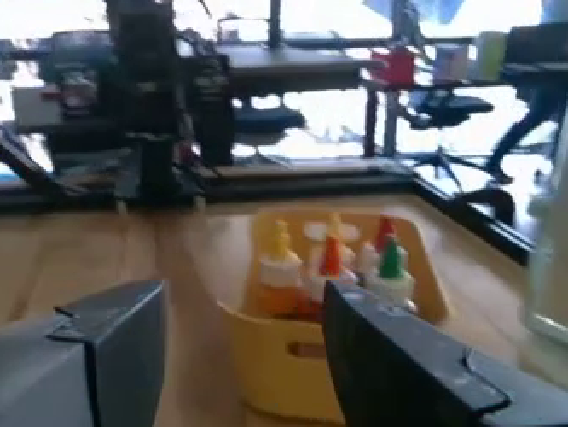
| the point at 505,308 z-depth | 0.529 m. |
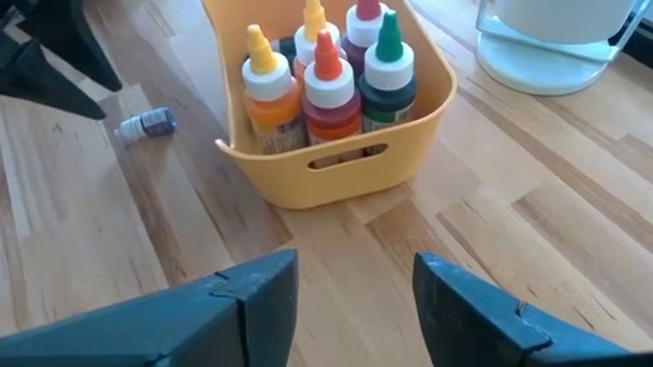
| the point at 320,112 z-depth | 0.236 m. |
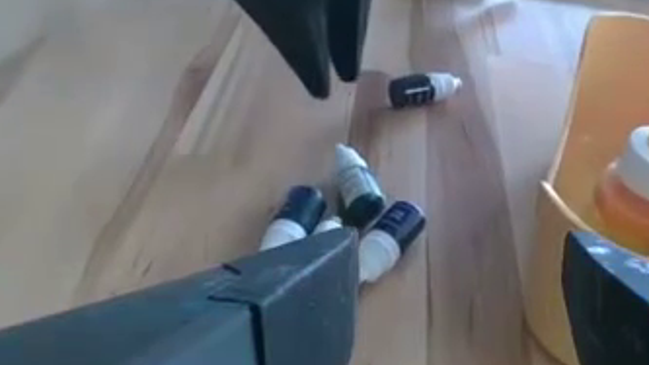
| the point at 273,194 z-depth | 0.318 m. |
